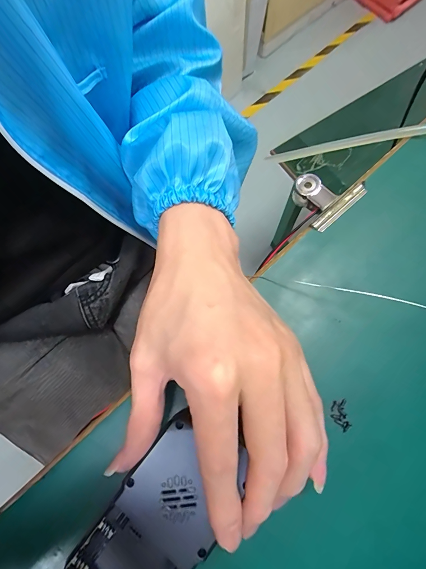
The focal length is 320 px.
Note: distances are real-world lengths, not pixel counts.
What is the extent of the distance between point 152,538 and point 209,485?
4.9cm

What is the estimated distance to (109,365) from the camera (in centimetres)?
36.7

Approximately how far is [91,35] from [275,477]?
0.942 feet

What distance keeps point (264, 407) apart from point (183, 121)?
179 mm

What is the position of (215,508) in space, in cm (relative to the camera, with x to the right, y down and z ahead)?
(0.1, 10.8, 15.4)

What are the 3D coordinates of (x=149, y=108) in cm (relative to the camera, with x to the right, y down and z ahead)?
(-5.0, -13.9, 25.3)

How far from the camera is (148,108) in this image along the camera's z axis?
0.832ft

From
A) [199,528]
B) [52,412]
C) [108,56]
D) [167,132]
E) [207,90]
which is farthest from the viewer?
[52,412]

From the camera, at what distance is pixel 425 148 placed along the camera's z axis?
25.1cm

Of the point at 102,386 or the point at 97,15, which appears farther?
the point at 102,386

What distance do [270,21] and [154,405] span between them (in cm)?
143.3

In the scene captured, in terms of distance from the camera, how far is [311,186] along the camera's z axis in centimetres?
24.8

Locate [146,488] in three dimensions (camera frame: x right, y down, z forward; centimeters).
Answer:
(-3.6, 11.0, 17.3)

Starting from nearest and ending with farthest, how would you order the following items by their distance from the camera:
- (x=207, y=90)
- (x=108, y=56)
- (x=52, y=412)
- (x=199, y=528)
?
1. (x=199, y=528)
2. (x=108, y=56)
3. (x=207, y=90)
4. (x=52, y=412)

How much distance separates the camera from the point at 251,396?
0.495ft

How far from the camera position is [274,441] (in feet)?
0.508

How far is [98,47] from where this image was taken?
221mm

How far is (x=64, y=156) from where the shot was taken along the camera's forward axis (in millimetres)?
246

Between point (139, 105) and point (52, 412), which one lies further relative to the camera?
point (52, 412)

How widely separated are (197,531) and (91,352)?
25.0 cm

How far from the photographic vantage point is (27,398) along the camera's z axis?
334 mm

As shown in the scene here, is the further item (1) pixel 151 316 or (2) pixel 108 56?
(2) pixel 108 56

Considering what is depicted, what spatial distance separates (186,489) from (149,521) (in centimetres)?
2.4
